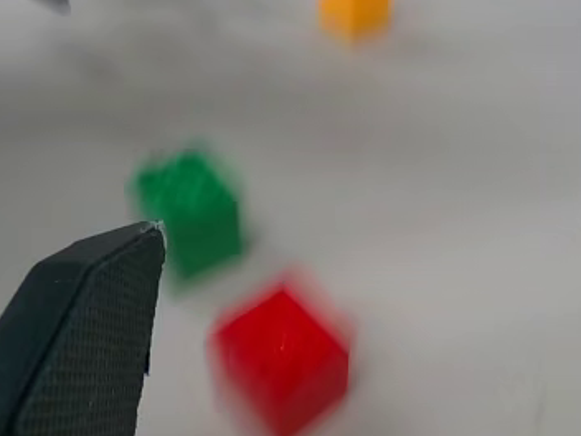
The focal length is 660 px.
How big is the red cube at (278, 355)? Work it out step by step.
Actual size ≈ 4.1 cm
Edge pixels: (240, 306), (325, 415)
Size in pixels = √((325 − 240)² + (415 − 306)²) = 138 px
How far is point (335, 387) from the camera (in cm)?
18.6
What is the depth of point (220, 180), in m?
0.228
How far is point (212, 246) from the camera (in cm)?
22.9
